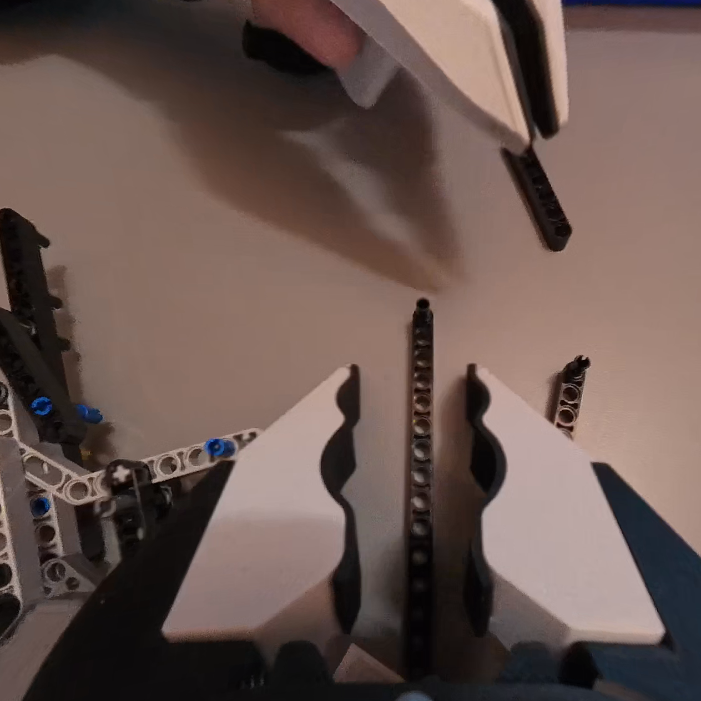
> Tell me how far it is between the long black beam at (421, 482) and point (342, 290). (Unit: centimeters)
8.0
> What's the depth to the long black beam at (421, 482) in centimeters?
13.7
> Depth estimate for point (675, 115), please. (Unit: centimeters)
18.7
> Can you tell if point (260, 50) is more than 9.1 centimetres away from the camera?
Yes
